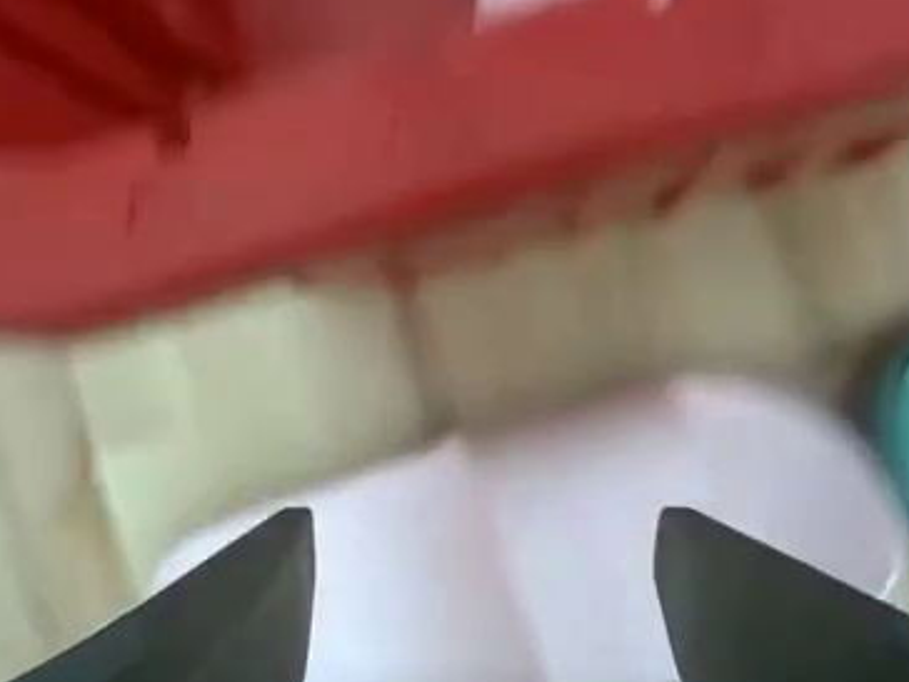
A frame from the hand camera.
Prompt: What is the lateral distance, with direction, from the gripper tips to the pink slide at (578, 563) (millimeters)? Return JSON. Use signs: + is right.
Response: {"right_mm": 34}

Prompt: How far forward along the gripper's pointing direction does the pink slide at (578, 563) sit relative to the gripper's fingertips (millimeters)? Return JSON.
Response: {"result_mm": 104}

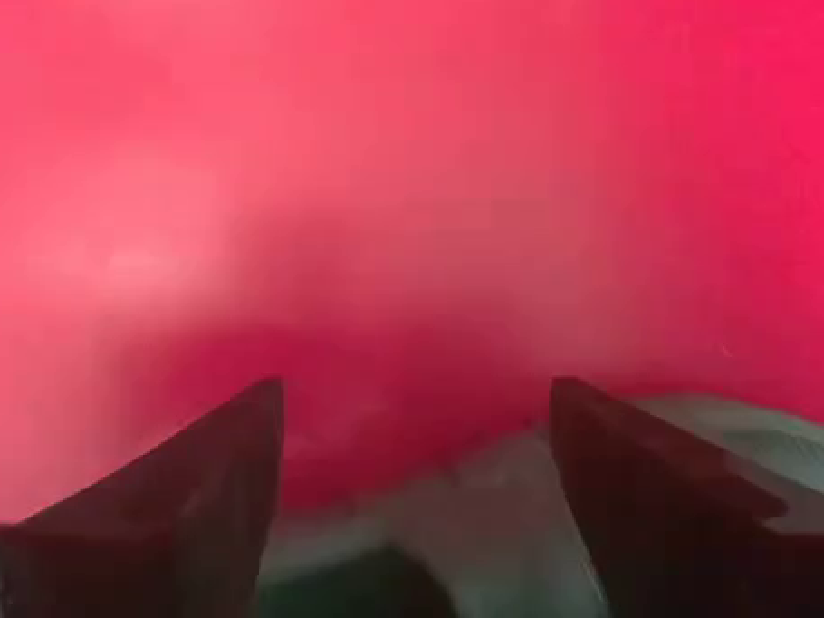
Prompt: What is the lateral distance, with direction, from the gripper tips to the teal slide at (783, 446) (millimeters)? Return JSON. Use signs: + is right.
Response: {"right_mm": 96}

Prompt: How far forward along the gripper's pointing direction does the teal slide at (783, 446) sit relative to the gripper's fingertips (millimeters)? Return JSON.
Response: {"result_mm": 31}

